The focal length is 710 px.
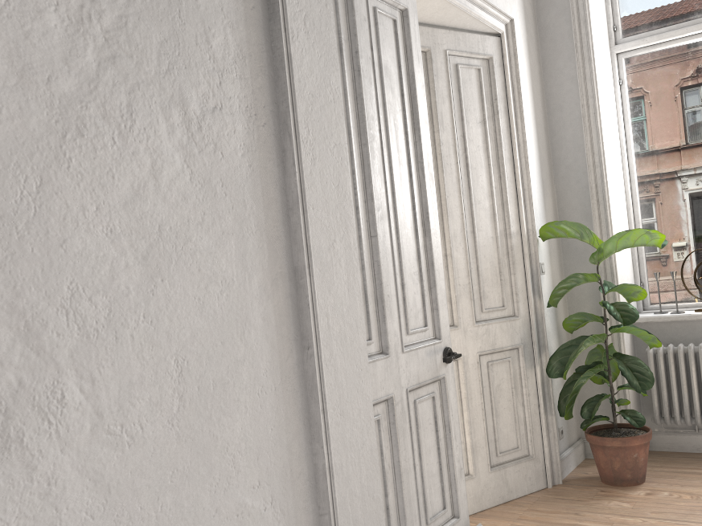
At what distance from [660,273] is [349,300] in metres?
3.23

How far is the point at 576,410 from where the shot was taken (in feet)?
16.1

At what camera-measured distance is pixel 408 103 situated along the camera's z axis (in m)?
3.40

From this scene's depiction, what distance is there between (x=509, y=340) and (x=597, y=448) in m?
0.85

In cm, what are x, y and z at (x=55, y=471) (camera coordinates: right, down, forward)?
(-69, 49, 168)

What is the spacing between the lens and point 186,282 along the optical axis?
208cm

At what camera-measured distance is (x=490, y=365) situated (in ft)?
13.8

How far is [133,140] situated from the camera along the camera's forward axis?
1.97 metres

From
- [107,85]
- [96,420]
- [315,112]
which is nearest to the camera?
[96,420]

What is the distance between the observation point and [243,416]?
2.21m

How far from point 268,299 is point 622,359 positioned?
2741 mm

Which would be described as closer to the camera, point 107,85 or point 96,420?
point 96,420

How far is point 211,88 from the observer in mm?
2244

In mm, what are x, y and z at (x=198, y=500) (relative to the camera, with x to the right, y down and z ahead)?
(-435, 679, 2030)

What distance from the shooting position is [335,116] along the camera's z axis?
2802 mm

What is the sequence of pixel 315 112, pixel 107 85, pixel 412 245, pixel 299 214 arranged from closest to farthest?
pixel 107 85 < pixel 299 214 < pixel 315 112 < pixel 412 245

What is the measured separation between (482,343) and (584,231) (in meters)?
0.98

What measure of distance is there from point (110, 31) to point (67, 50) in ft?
0.53

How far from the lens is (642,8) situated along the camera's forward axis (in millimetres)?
5096

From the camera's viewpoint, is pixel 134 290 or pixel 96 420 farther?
pixel 134 290

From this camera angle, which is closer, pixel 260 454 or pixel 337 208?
pixel 260 454

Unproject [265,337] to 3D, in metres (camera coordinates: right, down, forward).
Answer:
(-0.28, 0.24, 2.34)

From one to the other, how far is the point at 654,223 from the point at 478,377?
6.51ft
